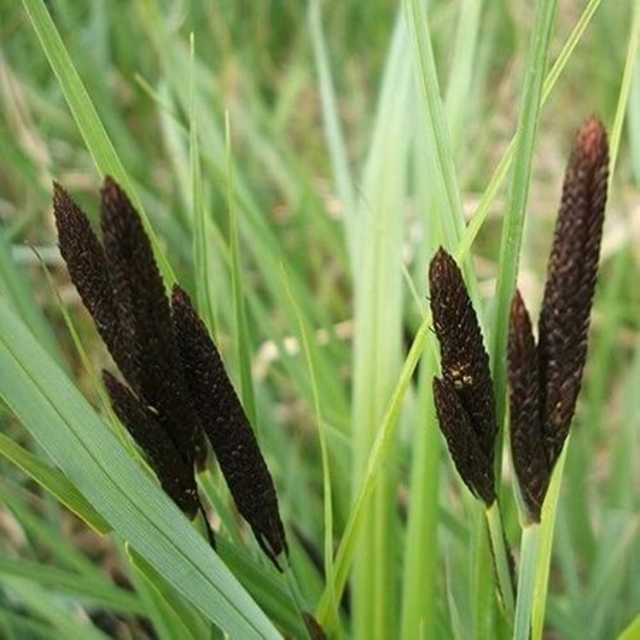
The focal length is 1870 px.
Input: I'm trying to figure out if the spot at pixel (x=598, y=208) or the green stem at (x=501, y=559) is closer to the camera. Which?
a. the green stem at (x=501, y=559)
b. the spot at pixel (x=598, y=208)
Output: b.
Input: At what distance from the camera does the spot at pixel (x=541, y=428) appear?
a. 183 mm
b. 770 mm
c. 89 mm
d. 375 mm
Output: a.
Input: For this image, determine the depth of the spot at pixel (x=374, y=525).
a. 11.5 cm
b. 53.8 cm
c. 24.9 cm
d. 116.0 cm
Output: c.
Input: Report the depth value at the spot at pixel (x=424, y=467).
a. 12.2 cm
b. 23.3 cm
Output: b.
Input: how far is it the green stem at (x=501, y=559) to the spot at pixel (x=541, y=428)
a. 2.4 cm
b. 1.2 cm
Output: a.
